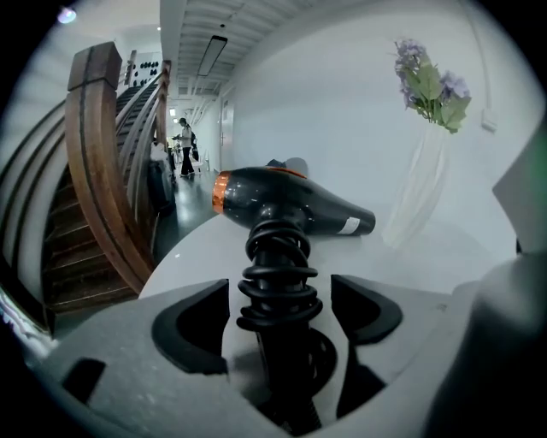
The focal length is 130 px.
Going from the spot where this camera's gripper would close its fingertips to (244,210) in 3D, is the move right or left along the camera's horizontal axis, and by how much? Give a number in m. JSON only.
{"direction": "left", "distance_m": 0.043}

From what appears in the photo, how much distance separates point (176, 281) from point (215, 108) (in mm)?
4061

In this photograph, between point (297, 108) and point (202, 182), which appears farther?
point (202, 182)

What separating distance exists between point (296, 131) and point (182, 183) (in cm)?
272.6

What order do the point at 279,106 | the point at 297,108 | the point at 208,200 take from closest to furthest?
1. the point at 297,108
2. the point at 279,106
3. the point at 208,200

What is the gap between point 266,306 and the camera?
84 millimetres

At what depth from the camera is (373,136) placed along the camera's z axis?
1.932 ft

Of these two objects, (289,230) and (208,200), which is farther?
(208,200)

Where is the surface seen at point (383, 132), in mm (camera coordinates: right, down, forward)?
(622, -497, 537)

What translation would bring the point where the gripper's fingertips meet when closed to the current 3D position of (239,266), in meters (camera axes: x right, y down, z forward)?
(-0.048, 0.000, 0.024)

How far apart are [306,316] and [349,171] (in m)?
0.929

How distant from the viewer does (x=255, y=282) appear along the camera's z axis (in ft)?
0.319

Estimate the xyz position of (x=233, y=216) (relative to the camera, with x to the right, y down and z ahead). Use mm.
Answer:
(-48, -2, 141)

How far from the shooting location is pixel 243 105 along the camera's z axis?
163.1 cm

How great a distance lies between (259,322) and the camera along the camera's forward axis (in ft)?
0.243

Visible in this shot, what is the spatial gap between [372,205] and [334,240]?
0.744 meters

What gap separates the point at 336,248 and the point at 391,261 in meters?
0.094

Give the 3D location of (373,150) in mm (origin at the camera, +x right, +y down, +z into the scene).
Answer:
(590, -402, 618)

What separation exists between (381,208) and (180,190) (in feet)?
9.721

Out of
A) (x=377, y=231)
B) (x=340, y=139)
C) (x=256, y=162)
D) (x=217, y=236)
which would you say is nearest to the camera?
(x=217, y=236)

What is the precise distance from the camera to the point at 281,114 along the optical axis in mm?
1110

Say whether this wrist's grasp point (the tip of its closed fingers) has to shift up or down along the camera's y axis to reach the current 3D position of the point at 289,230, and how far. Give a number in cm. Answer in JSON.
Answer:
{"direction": "up", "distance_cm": 4.2}

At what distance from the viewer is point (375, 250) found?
0.559 feet

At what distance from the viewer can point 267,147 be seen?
1417 millimetres

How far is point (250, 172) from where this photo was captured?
0.143 metres

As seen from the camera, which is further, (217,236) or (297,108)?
(297,108)

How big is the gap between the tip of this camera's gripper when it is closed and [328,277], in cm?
5.6
